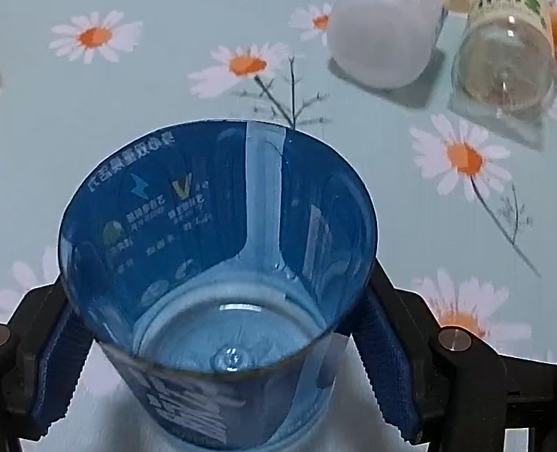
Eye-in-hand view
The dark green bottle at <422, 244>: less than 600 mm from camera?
I don't see a dark green bottle.
At which pixel can you see the light blue daisy tablecloth, and how far away, in mm?
<155, 91>, 233 mm
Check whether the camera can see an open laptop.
no
